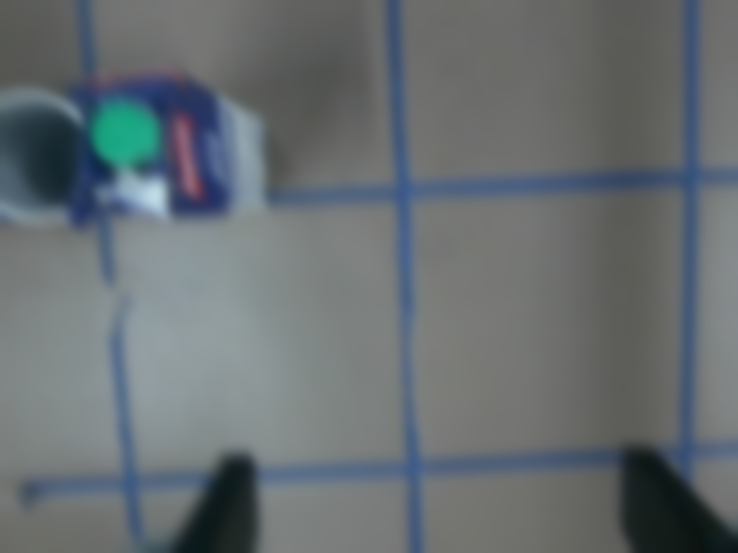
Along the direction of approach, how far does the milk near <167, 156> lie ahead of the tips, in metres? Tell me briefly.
0.152 m ahead.

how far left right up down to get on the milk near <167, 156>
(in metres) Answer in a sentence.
Translate 0.123 m left and 0.087 m up.

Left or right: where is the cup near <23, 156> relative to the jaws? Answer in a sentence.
The answer is left.

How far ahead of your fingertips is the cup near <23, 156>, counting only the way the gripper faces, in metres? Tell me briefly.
Estimated 0.295 m.

